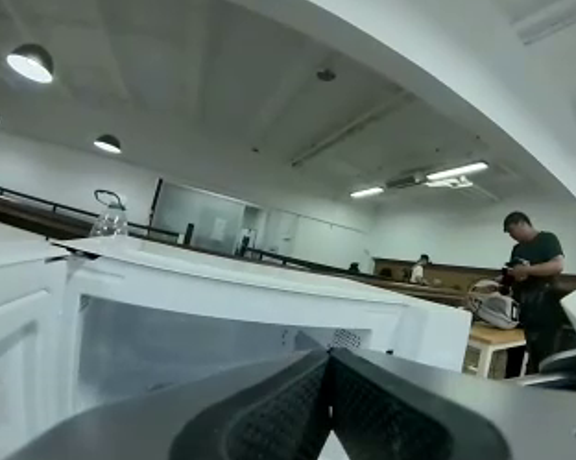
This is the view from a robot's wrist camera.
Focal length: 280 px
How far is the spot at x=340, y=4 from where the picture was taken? 1.09 m.
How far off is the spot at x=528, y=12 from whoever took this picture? 1.56 m.
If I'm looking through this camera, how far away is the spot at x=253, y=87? 3.63 m.
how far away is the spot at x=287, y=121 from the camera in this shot 4.28 m.
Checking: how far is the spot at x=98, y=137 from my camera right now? 4.51 m.
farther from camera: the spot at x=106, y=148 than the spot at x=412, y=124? Yes.
